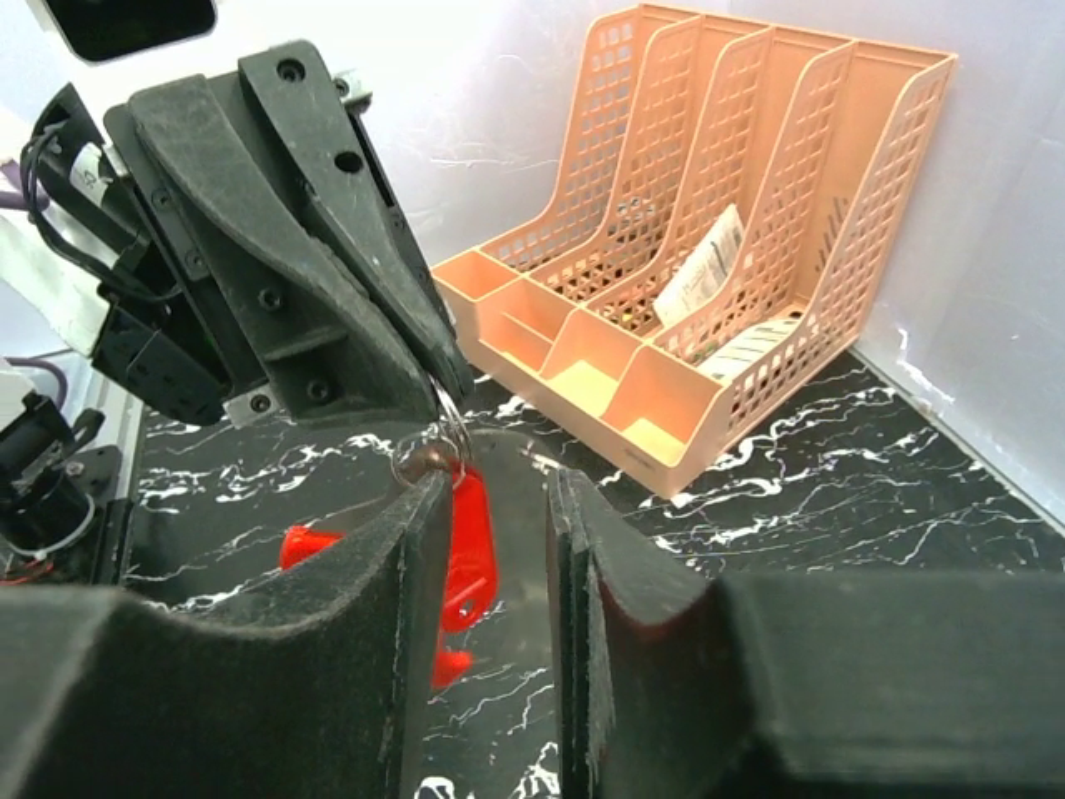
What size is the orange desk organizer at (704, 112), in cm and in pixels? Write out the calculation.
Physical span ≈ 41.7 cm
Edges: (565, 427), (820, 33)
Span in pixels = sqrt((820 - 565)^2 + (427 - 33)^2) = 469 px
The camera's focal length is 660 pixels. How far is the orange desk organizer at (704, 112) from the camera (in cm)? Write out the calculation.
Distance from the camera = focal length * physical span / span in pixels = 660 * 41.7 / 469 = 58.7 cm
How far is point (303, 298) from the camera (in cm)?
18.4
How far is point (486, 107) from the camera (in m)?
0.737
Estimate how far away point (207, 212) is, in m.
0.165
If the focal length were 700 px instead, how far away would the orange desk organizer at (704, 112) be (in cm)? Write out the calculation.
Distance from the camera = focal length * physical span / span in pixels = 700 * 41.7 / 469 = 62.2 cm
